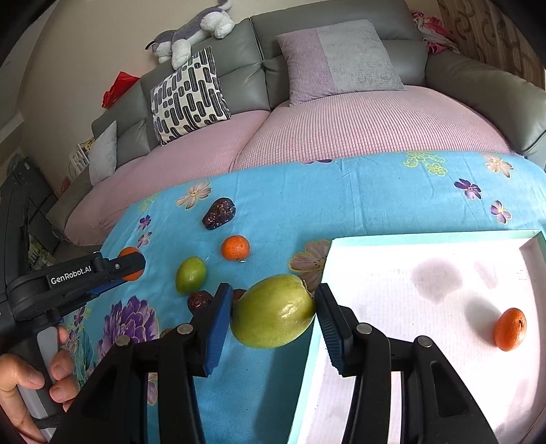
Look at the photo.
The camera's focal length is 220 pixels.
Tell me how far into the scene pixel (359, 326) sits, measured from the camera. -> about 7.3cm
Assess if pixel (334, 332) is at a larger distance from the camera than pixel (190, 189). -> no
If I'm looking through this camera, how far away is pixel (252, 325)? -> about 9.9cm
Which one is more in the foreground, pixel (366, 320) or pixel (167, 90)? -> pixel (366, 320)
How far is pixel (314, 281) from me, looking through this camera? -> about 21.4cm
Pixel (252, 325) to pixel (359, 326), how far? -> about 5.3cm
